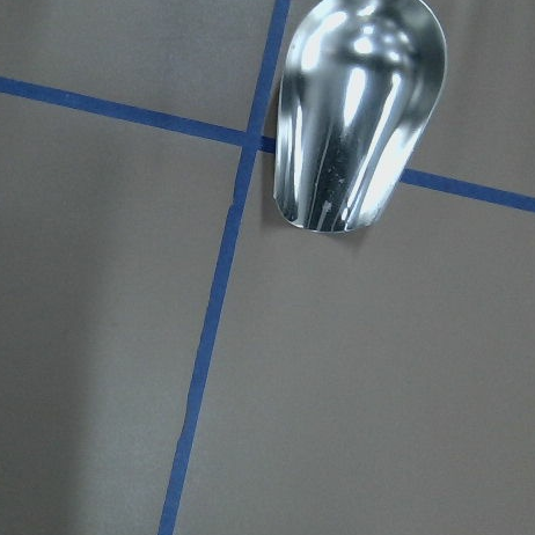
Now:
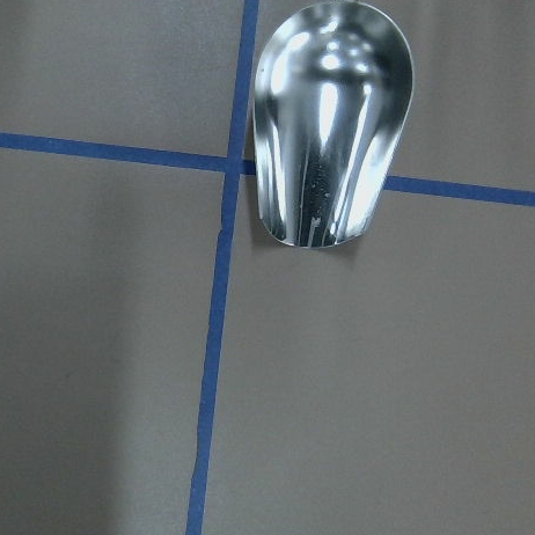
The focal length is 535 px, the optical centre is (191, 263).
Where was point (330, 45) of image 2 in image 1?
[365, 29]
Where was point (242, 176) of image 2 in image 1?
[259, 152]
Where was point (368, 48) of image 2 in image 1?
[403, 36]
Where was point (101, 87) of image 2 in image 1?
[125, 44]
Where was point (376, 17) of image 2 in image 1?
[416, 6]
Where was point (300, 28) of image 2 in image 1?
[338, 7]
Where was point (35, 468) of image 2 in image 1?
[24, 421]
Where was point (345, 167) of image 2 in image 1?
[364, 154]
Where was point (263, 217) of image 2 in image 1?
[277, 195]
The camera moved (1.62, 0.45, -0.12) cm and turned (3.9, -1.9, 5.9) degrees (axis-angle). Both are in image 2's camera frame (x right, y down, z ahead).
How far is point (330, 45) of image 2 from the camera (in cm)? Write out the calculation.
Match in image 1: (365, 29)
Lens distortion: small
Without the rotation = (365, 29) rotated by (-3.9, 1.9, -5.9) degrees = (357, 52)
Parallax in x = 357 - 330 = 27 px
Pixels from centre = 357 - 191 = 166 px
Depth = (focal length * move right - pixels from centre * move ahead) / parallax = (535 * 1.62 - 166 * (-0.12)) / 27 = (866.7 - (-19.92)) / 27 = 886.62 / 27 = 32.8 cm
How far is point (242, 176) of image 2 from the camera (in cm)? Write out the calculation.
Match in image 1: (259, 152)
Lens distortion: small
Without the rotation = (259, 152) rotated by (-3.9, 1.9, -5.9) degrees = (266, 182)
Parallax in x = 266 - 242 = 24 px
Pixels from centre = 266 - 191 = 75 px
Depth = (focal length * move right - pixels from centre * move ahead) / parallax = (535 * 1.62 - 75 * (-0.12)) / 24 = (866.7 - (-9)) / 24 = 875.7 / 24 = 36.5 cm
